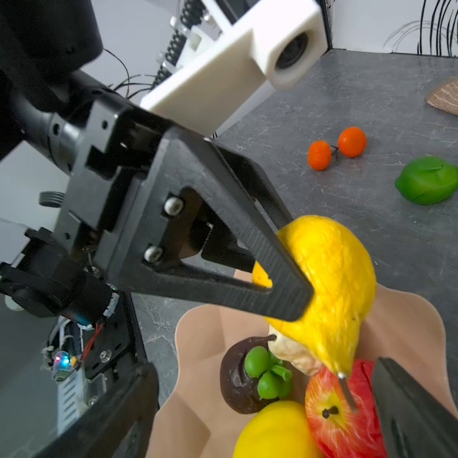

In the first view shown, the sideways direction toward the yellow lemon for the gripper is right.
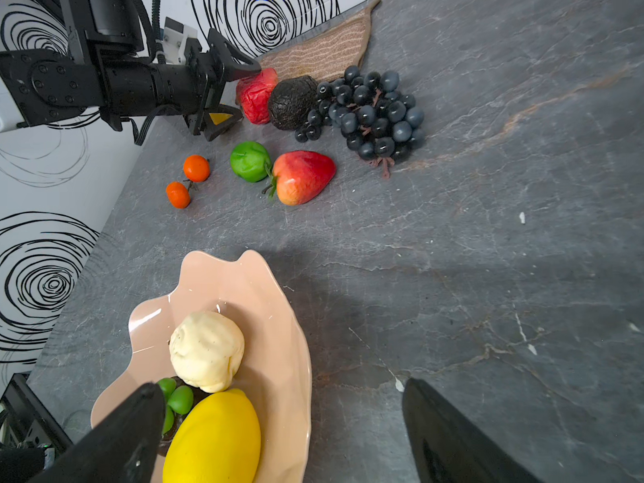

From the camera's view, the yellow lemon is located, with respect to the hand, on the left.
